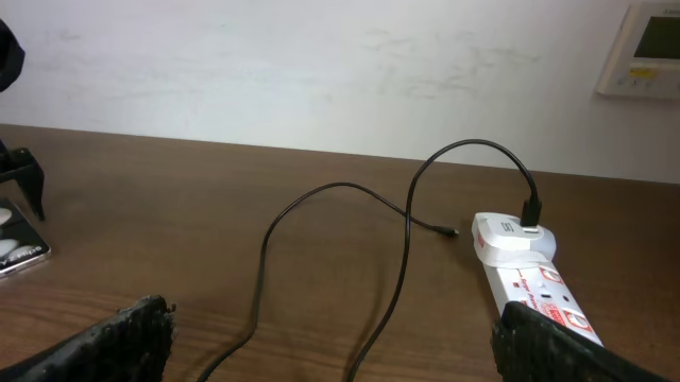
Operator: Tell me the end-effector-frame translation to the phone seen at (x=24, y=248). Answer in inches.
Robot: 13.0 inches to the left, 5.3 inches down, 8.9 inches forward.
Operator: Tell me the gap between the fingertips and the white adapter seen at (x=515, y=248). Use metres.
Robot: Around 0.292 metres.
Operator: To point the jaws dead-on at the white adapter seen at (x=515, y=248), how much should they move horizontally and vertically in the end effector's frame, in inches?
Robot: 6.7 inches to the right, 4.6 inches down.
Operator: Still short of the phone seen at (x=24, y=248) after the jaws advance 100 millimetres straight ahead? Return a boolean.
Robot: True
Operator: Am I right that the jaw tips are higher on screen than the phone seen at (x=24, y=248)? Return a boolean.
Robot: False.
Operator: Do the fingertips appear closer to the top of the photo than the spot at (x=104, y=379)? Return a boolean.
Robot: True.
